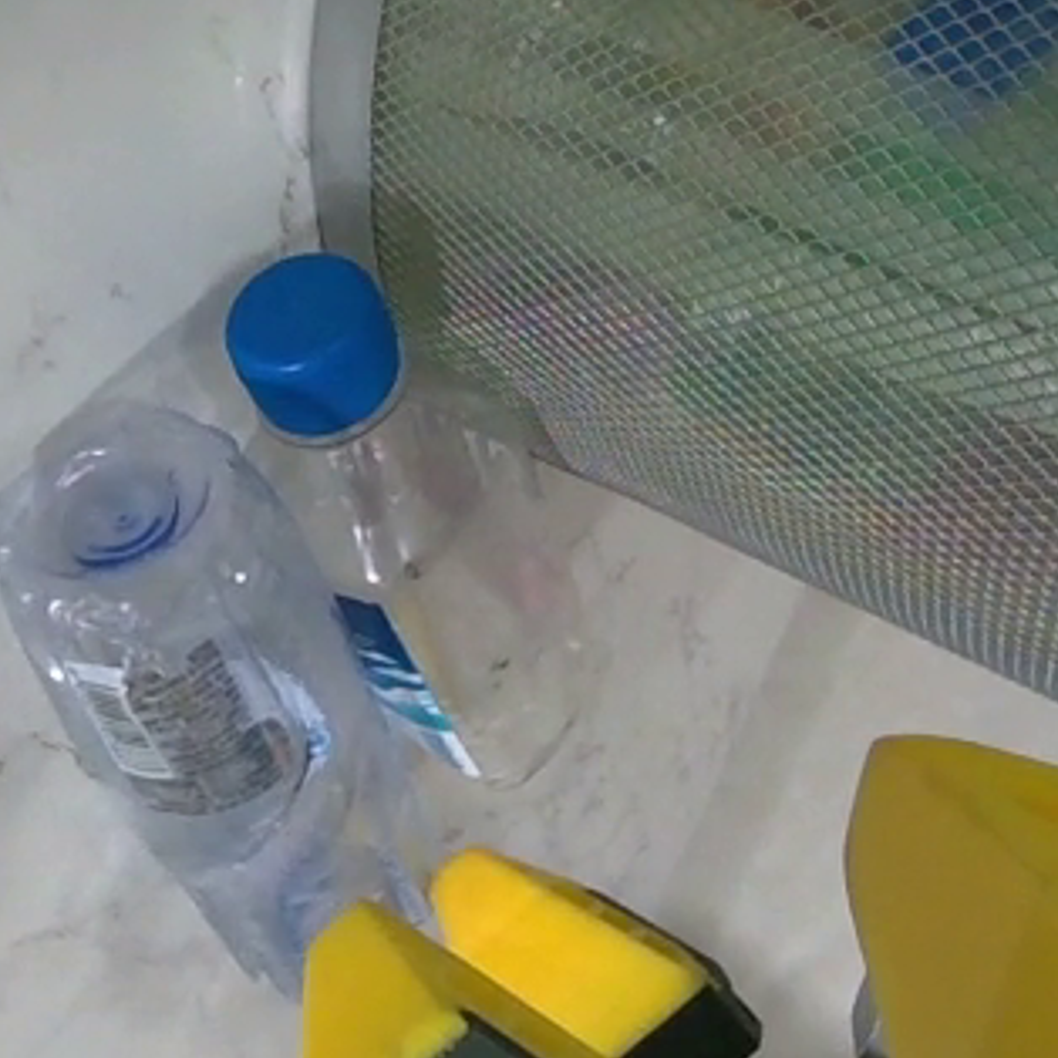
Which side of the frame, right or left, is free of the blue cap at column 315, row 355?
right
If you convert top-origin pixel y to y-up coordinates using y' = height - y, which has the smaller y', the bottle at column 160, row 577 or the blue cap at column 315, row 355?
the bottle
